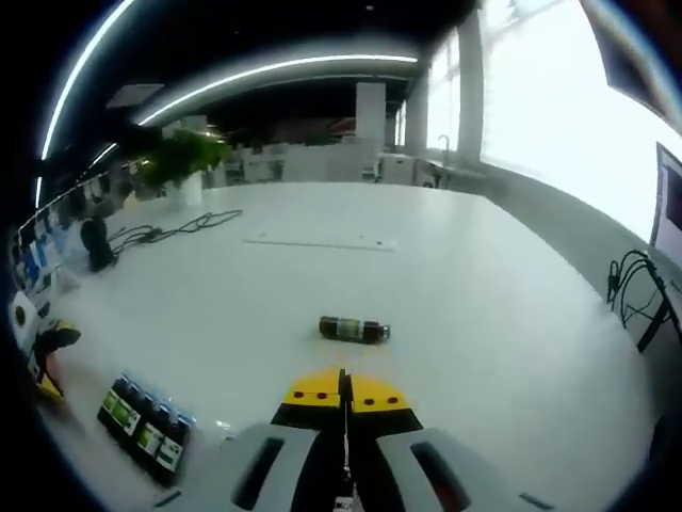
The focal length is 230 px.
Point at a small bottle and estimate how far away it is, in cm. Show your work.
Pixel: (346, 330)
Endpoints: (318, 327), (389, 334)
Apparent size = sqrt((389 - 318)**2 + (334 - 327)**2) = 71 px
True size ~ 6.9 cm
Distance from the camera = focal length * true size / apparent size = 230 * 6.9 / 71 = 22.4 cm
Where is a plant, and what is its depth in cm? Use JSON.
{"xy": [185, 154], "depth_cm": 55.6}
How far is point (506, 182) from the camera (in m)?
1.198
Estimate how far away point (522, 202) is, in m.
1.057
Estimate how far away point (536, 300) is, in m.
0.251
